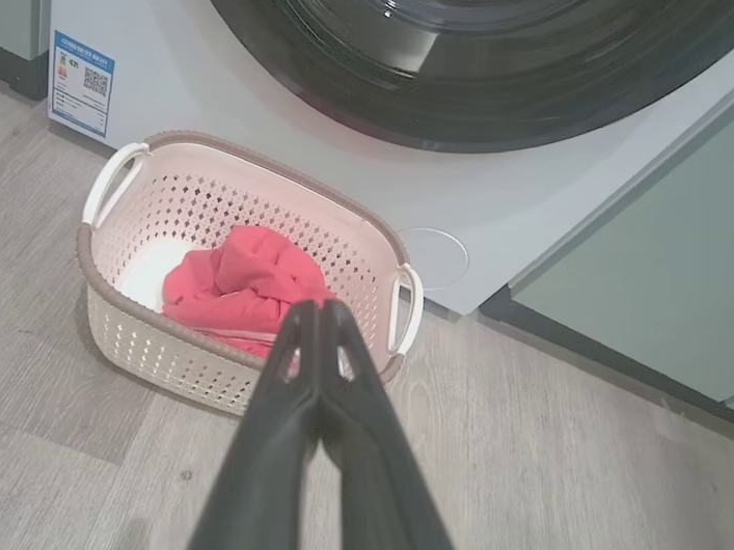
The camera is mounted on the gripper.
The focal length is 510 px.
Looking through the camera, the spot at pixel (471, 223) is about 627 millimeters away.
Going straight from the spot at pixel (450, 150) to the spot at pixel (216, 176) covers 255 millimeters.
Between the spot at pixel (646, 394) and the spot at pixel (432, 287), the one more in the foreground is the spot at pixel (432, 287).
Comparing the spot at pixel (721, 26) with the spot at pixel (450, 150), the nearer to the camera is the spot at pixel (721, 26).
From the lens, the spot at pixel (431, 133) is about 495 millimeters away.
